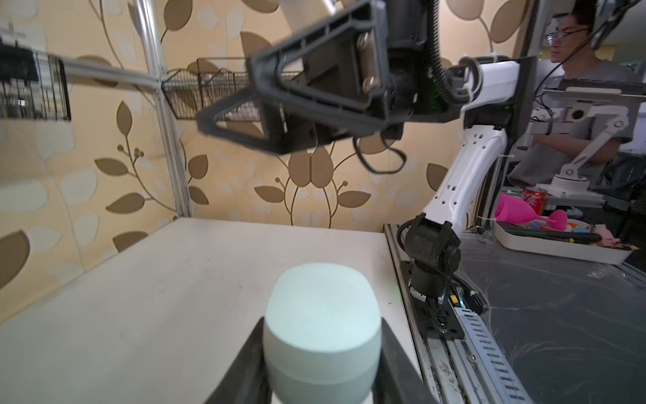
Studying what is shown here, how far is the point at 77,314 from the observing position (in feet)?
1.335

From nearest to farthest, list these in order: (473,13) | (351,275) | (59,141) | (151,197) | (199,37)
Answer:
(351,275) < (59,141) < (473,13) < (199,37) < (151,197)

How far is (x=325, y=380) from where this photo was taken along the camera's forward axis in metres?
0.062

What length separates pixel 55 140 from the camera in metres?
0.475

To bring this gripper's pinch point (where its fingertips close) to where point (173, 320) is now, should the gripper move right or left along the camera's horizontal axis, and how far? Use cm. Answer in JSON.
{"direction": "left", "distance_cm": 26.3}

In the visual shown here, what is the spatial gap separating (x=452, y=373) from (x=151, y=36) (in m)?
1.029

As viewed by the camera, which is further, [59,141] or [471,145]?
[59,141]

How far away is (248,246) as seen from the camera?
24.39 inches

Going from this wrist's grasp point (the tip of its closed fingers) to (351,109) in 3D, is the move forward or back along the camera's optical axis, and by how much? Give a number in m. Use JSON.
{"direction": "forward", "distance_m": 0.032}

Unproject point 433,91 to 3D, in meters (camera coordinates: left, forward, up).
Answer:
(-0.119, 0.243, 0.111)

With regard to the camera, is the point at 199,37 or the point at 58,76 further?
the point at 199,37

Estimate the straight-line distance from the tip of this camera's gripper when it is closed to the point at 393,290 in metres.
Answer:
0.427

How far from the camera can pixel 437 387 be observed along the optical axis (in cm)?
30.7

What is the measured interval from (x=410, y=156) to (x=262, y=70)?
659mm

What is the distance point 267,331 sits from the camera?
7.1cm

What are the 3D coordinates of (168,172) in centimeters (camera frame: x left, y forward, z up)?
(52.9, 77.3, 9.5)

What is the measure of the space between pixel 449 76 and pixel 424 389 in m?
0.284

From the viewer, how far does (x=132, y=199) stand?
2.129 ft

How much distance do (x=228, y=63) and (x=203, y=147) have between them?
0.268 meters

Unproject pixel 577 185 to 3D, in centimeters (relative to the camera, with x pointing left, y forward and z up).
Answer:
(-109.2, 96.3, 6.7)

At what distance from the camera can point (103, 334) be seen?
37.1cm

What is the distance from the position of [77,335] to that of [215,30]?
73.2 cm

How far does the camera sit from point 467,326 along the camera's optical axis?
0.391 m

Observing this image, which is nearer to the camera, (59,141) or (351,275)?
(351,275)

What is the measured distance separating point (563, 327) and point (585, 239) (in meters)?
0.355

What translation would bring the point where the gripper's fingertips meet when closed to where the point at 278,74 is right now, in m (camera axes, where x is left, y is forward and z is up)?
(0.020, 0.012, 0.107)

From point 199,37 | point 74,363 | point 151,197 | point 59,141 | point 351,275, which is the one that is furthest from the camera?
point 151,197
